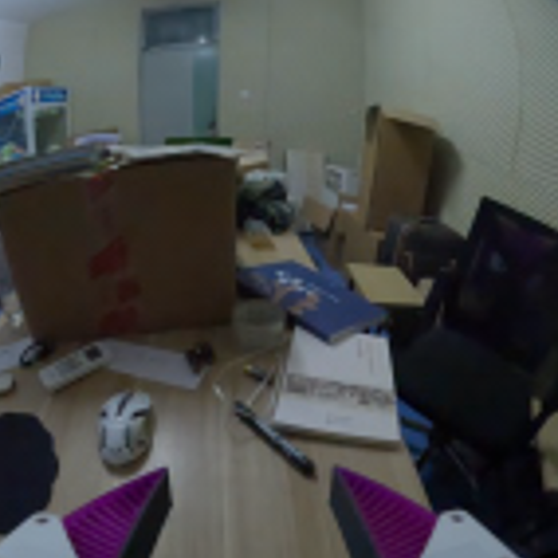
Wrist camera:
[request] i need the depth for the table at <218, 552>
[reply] 260 mm
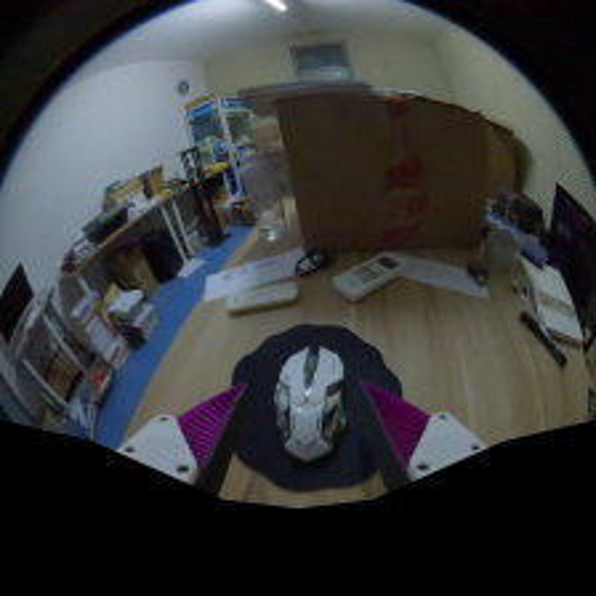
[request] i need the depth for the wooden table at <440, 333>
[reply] 270 mm
